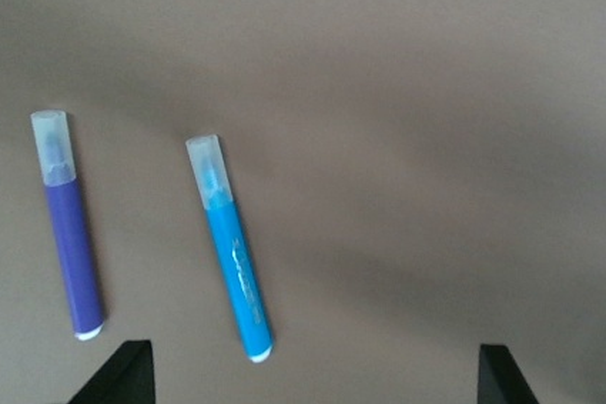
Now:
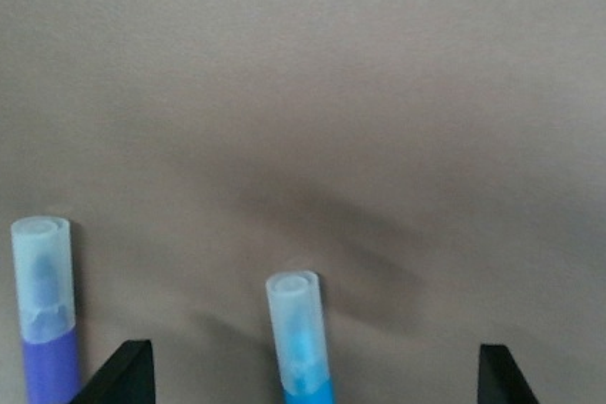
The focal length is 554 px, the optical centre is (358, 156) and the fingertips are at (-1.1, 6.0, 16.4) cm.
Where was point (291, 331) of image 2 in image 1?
[203, 169]
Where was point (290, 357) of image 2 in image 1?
[204, 186]
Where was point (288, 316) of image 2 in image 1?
[200, 160]
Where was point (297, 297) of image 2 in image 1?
[202, 147]
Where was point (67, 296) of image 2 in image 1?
[69, 158]
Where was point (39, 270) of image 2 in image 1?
[49, 141]
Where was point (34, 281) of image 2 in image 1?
[47, 148]
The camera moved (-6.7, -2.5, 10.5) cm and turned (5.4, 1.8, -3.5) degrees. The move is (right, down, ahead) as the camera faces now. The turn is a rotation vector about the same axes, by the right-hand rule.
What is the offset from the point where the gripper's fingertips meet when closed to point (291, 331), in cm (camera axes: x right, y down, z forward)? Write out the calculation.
Match in image 1: (203, 169)
Lens distortion: small
Corrected for the turn = (203, 169) rotated by (-5.4, -1.8, 3.5) degrees = (181, 212)
Disparity in y = 212 - 331 = -119 px
Pixels from centre = 212 - 156 = 56 px
Depth = (focal length × move down - pixels from centre × move ahead) / disparity = (554 × (-2.5) - 56 × 10.5) / (-119) = (-1385 - 588) / (-119) = -1973 / (-119) = 16.6 cm
Right of the camera = (x - centre x) × depth / focal length = (291 - 358) × 16.6 / 554 = -2.0 cm
Down from the camera = (y - centre y) × depth / focal length = (331 - 156) × 16.6 / 554 = 5.2 cm
From the fingertips = (right, down, depth) - fingertips = (-2.0, 5.2, 16.6) - (-1.1, 6.0, 16.4) = (-0.9, -0.8, 0.2) cm
Between the fingers? yes
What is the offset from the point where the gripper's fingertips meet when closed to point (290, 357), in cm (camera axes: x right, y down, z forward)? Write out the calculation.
Match in image 1: (204, 186)
Lens distortion: small
Corrected for the turn = (204, 186) rotated by (-5.4, -1.8, 3.5) degrees = (180, 229)
Disparity in y = 229 - 357 = -128 px
Pixels from centre = 229 - 156 = 73 px
Depth = (focal length × move down - pixels from centre × move ahead) / disparity = (554 × (-2.5) - 73 × 10.5) / (-128) = (-1385 - 766.5) / (-128) = -2151.5 / (-128) = 16.8 cm
Right of the camera = (x - centre x) × depth / focal length = (290 - 358) × 16.8 / 554 = -2.1 cm
Down from the camera = (y - centre y) × depth / focal length = (357 - 156) × 16.8 / 554 = 6.1 cm
From the fingertips = (right, down, depth) - fingertips = (-2.1, 6.1, 16.8) - (-1.1, 6.0, 16.4) = (-1.0, 0.1, 0.4) cm
Between the fingers? yes
